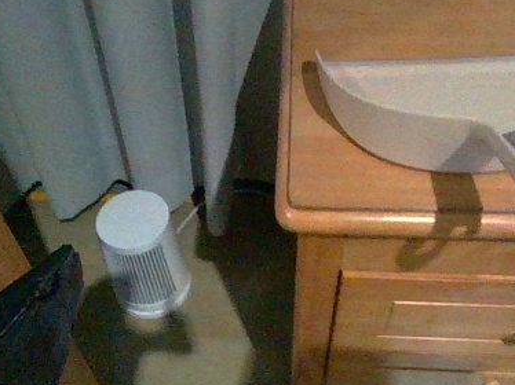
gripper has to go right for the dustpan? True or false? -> True
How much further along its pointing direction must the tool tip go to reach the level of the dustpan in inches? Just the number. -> 14.3
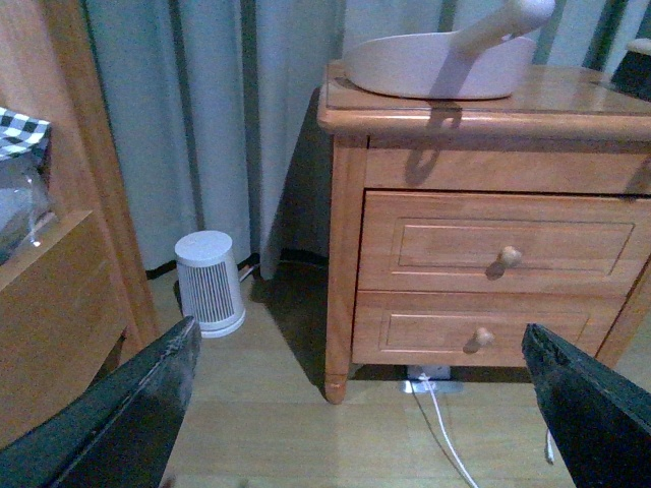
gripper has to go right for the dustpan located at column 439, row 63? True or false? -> True
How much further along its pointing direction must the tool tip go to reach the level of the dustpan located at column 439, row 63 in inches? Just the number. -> 15.1
